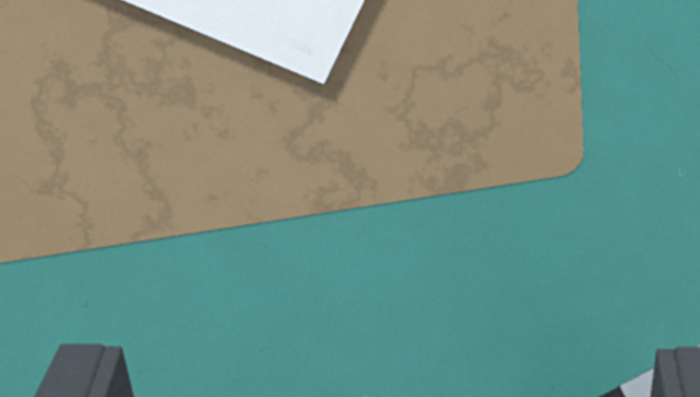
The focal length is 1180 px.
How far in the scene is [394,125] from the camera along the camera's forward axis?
18.70 inches

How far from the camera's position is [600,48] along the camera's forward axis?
0.471 metres

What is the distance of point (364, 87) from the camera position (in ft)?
1.532

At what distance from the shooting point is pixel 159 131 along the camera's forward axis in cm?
46.7

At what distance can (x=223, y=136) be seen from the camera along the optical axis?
0.470m

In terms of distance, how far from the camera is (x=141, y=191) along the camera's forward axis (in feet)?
1.565

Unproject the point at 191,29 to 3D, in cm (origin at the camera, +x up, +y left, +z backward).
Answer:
(6.4, 6.0, -45.0)

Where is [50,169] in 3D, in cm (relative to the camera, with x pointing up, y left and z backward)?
(1.1, 11.6, -46.9)

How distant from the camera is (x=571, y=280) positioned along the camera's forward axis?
20.35 inches

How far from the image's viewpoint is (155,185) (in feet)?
1.563

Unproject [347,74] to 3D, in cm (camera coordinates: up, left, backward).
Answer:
(4.9, 0.1, -46.4)

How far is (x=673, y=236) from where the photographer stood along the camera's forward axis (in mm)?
513

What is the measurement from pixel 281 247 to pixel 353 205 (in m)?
0.036
